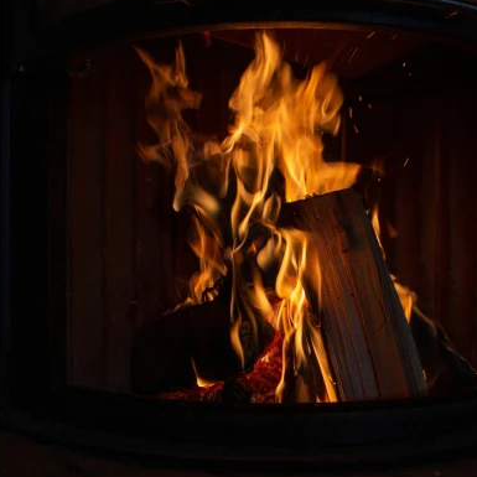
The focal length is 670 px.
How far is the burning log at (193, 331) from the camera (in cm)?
139.6
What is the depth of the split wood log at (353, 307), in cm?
111.2
